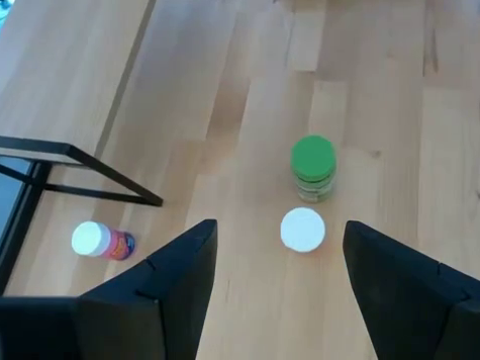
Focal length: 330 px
With image rows numbered from the top starting at zero, is the row number of the pink bottle at x=100, y=239 smaller than that of the green bottle at x=312, y=168?
no
Shove the pink bottle at x=100, y=239 toward the white cap at x=302, y=229: does it go left or right in this picture?
right
Starting above the pink bottle at x=100, y=239, does the gripper need to move right in the image to reach the white cap at x=302, y=229?
yes
